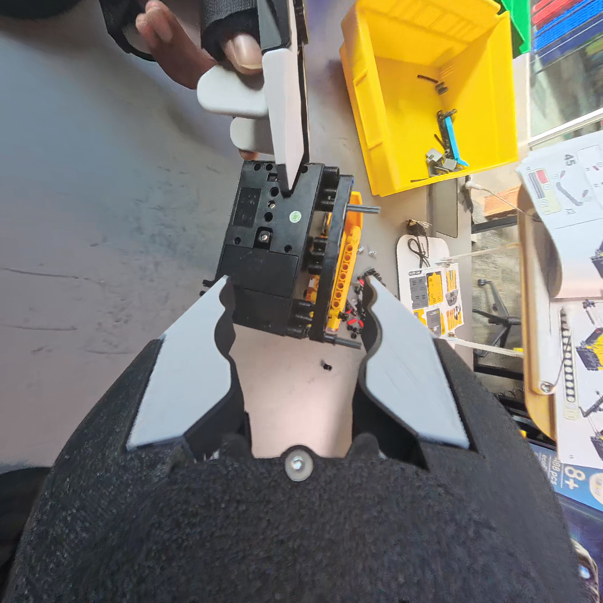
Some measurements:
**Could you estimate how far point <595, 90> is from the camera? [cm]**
368

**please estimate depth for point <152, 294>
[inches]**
8

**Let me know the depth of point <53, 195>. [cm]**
18

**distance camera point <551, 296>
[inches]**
11

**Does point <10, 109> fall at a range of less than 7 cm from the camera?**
no

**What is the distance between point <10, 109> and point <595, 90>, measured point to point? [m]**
6.41

